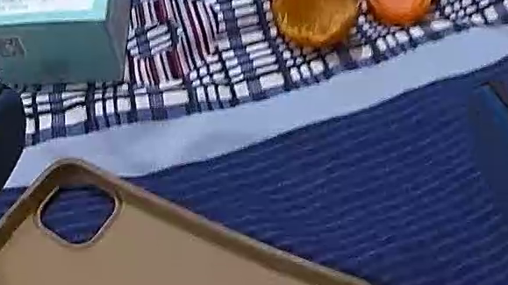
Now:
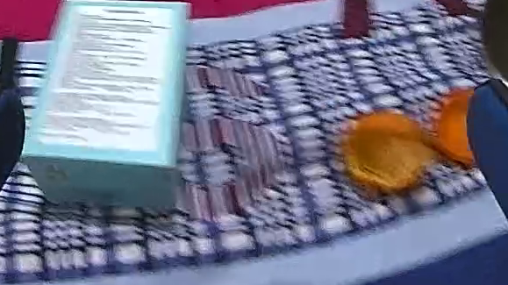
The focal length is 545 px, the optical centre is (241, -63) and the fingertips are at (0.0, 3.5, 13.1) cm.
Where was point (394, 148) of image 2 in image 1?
[324, 8]
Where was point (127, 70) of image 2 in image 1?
out of view
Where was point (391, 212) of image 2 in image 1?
[325, 66]
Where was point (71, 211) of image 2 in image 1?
[24, 88]
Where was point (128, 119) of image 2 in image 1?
out of view
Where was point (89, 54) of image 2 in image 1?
out of view
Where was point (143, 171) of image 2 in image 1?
[82, 30]
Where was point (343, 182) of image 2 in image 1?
[278, 45]
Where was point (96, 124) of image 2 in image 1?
out of view
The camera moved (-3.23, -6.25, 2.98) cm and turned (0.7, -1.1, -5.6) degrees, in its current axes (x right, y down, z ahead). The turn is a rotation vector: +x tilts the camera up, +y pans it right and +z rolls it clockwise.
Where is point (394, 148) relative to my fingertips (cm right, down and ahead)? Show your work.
In image 1: (324, 8)
Lens distortion: too large to triangulate
Depth by eye: about 24.8 cm
Right of the camera: about 7.6 cm
Down from the camera: about 10.5 cm
Offset = (right, down, depth) - fingertips = (7.6, 10.5, 24.8) - (0.0, 3.5, 13.1) = (7.6, 7.0, 11.7) cm
Between the fingers? no
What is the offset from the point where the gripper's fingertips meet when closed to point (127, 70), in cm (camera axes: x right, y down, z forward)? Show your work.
In image 1: out of view, so can't triangulate
Depth by eye: about 25.8 cm
Right of the camera: about -5.6 cm
Down from the camera: about 6.6 cm
Offset = (right, down, depth) - fingertips = (-5.6, 6.6, 25.8) - (0.0, 3.5, 13.1) = (-5.6, 3.1, 12.7) cm
Between the fingers? no
